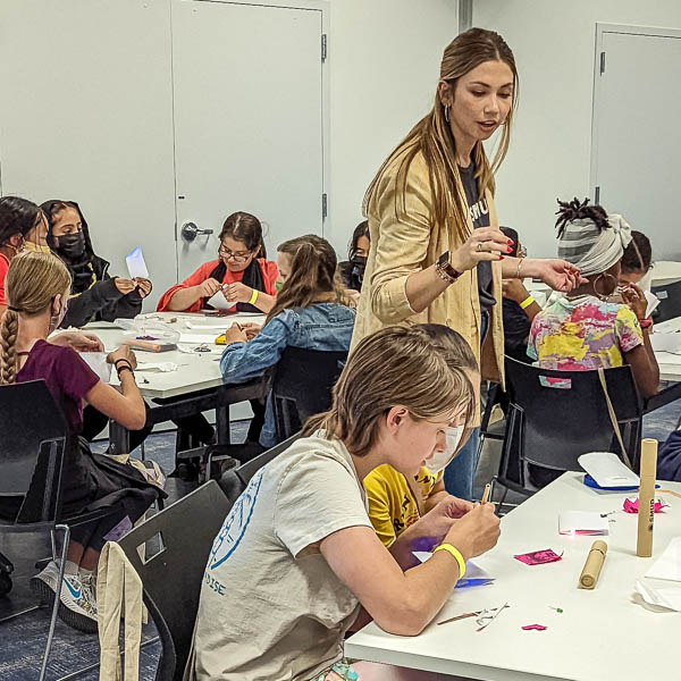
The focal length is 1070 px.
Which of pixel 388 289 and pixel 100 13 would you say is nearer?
pixel 388 289

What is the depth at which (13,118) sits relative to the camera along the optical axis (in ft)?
17.9

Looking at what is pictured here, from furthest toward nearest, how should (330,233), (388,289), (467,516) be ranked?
1. (330,233)
2. (388,289)
3. (467,516)

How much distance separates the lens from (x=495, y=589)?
1.77 meters

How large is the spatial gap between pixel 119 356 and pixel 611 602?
2.18 metres

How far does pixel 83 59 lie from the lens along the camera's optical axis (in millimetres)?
5621

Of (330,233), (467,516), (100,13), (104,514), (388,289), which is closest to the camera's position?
(467,516)

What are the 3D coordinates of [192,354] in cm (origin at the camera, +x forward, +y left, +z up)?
(423, 59, -6)

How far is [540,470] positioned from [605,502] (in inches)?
49.5

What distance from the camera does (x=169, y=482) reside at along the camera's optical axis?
483 cm

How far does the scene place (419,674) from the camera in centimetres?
180

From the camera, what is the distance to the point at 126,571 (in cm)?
171

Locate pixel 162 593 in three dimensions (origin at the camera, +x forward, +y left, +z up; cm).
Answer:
(180, 30, -43)

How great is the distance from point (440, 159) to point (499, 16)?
5.19 meters

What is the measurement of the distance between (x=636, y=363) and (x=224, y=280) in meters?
2.51

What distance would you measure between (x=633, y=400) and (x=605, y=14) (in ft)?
15.3

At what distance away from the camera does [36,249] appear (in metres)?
4.62

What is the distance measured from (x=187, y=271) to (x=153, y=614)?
14.7 feet

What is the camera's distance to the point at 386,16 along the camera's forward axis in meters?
6.74

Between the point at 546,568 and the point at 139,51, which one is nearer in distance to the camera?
the point at 546,568

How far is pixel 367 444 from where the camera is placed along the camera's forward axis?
184 cm

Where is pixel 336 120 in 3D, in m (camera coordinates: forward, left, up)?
(6.61, 0.02, 1.36)

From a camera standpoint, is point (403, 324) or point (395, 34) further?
point (395, 34)
